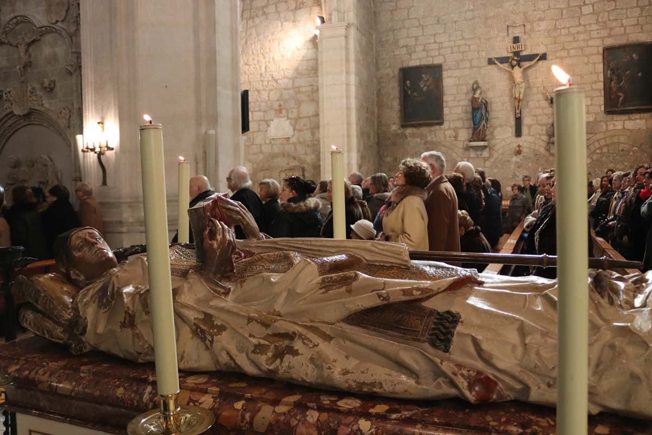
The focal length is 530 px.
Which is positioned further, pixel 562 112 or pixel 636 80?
pixel 636 80

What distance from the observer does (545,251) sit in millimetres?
3537

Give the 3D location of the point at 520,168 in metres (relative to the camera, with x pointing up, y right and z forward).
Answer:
(1.17, 4.64, 12.71)

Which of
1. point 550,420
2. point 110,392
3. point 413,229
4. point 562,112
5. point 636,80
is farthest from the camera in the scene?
point 636,80

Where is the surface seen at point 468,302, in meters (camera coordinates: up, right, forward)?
(-0.24, 0.41, 1.54)

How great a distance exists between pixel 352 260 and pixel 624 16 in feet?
42.7

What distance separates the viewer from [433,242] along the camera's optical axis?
145 inches

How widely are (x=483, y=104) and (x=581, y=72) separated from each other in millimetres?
2300

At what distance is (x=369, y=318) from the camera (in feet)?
5.19

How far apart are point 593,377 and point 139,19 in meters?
5.70

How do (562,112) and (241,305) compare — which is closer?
(562,112)

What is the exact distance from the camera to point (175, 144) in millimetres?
5840

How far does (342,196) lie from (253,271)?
51 centimetres

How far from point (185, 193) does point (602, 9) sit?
13087 mm

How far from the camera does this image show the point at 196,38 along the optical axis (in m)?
5.85

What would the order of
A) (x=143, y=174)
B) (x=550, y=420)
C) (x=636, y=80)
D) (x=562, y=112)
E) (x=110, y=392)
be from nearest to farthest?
1. (x=562, y=112)
2. (x=143, y=174)
3. (x=550, y=420)
4. (x=110, y=392)
5. (x=636, y=80)

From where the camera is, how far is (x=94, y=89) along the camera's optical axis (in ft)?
19.6

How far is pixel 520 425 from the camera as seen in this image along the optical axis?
1.24 metres

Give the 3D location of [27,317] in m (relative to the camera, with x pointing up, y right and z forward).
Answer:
(-0.37, -1.09, 1.95)

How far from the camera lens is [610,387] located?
127 cm

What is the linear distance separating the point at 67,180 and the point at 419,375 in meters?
6.96

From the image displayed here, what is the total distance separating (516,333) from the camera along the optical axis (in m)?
1.43

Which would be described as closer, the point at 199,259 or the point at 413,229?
the point at 199,259
